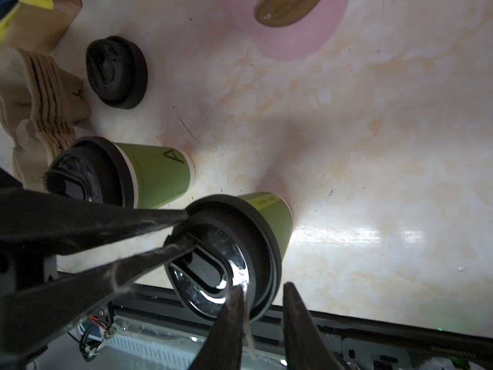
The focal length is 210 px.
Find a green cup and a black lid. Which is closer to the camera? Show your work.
Green cup: at (160, 167), depth ≈ 22.5 cm
Black lid: at (115, 60), depth ≈ 27.2 cm
Compare the depths: 22.5 < 27.2
Answer: green cup
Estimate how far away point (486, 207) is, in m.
0.175
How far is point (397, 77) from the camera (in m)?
0.186
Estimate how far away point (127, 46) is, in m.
0.277
